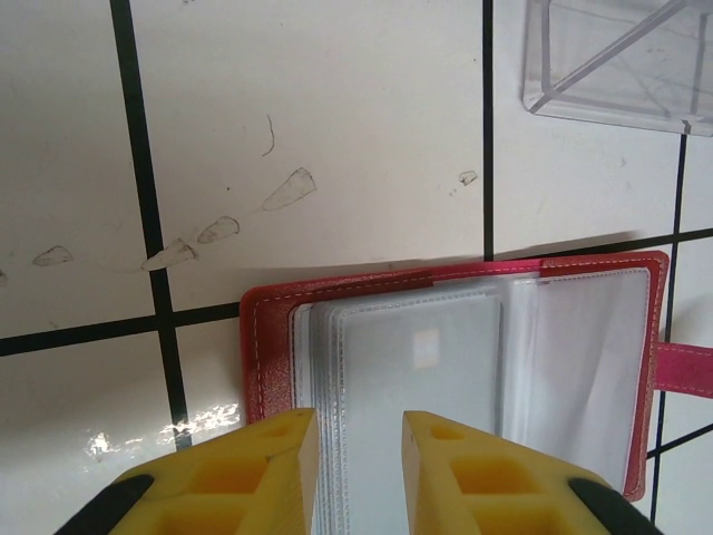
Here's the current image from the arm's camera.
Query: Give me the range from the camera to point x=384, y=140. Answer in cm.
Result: 12 centimetres.
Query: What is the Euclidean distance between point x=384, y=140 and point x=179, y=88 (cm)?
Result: 5 centimetres.
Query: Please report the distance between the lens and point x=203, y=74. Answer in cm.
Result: 10 centimetres.
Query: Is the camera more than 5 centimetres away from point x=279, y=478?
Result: Yep.
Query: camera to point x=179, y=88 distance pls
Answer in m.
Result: 0.10 metres.
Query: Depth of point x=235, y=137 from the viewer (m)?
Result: 0.11 metres.
